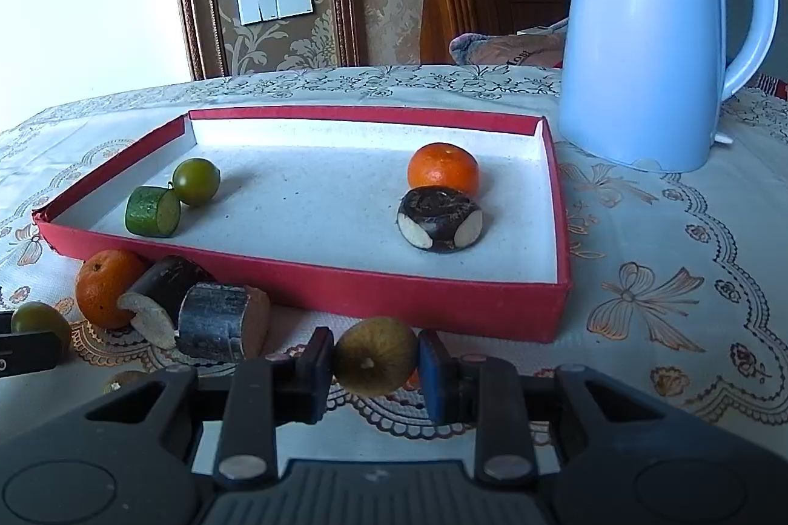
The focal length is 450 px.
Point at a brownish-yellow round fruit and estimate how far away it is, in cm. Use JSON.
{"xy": [375, 356], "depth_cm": 12.9}
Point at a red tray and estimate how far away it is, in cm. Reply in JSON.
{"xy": [420, 296], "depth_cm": 18.0}
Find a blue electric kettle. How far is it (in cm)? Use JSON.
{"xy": [647, 26], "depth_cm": 26.8}
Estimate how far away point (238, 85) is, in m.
0.60
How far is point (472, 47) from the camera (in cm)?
108.6
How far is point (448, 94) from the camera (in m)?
0.47
